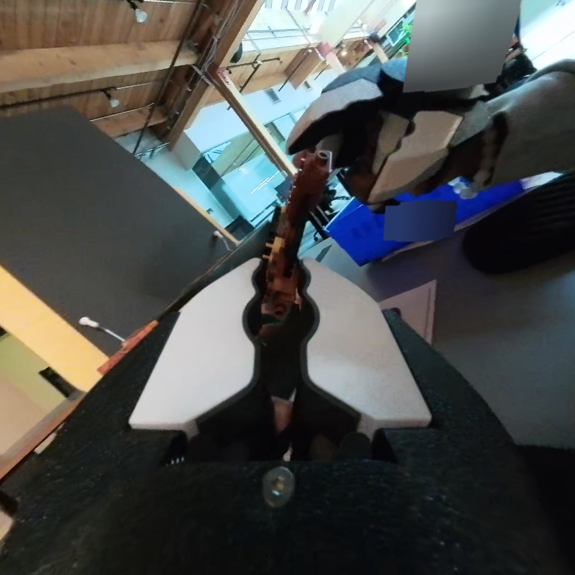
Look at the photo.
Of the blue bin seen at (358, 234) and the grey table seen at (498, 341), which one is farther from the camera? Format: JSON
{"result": "blue bin"}
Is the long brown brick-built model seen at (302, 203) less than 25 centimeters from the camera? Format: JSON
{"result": true}
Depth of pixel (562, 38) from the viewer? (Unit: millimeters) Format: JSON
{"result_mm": 3417}
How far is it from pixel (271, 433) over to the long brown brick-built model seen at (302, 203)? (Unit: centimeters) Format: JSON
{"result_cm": 25.4}
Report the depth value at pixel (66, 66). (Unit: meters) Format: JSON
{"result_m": 2.964}
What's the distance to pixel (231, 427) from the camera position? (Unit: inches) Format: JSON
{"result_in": 2.8}
